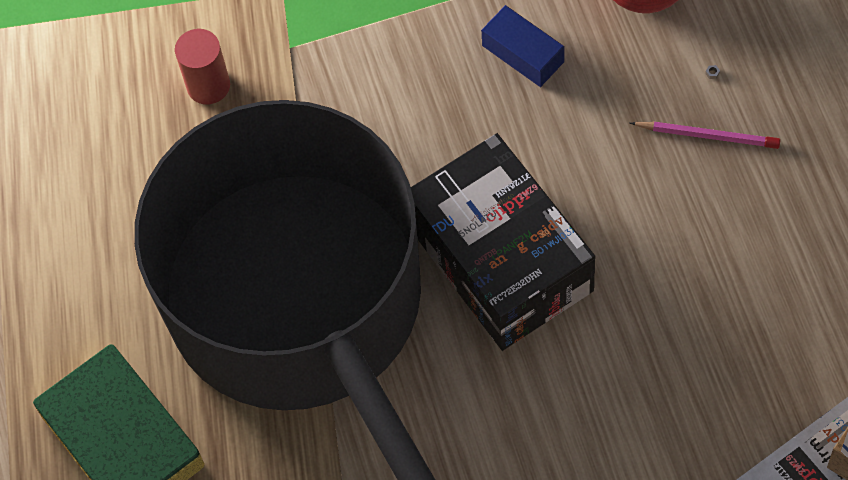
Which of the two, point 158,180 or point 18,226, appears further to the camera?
point 18,226

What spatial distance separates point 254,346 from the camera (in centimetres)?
159.2

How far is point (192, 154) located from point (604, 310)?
0.33m

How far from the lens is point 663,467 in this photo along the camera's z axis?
5.052 feet

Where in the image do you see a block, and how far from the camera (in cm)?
(523, 46), 166.5 cm

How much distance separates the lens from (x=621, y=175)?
5.386 ft

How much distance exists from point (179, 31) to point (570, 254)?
15.39 inches

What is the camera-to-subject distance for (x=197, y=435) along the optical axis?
156.9 cm

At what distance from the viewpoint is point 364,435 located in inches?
61.56

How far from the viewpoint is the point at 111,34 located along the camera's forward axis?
172.0cm

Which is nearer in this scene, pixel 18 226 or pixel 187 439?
pixel 187 439

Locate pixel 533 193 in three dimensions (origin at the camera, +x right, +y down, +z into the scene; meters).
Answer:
(0.080, -0.034, 1.567)

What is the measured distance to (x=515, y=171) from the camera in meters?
1.57

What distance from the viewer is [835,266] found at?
1.60m

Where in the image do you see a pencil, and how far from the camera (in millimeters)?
(710, 134), 1643 millimeters

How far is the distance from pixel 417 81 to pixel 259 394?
298mm

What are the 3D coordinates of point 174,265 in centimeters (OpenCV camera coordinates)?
(-19.0, 1.9, 162.5)

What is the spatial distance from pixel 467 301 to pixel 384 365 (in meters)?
0.08
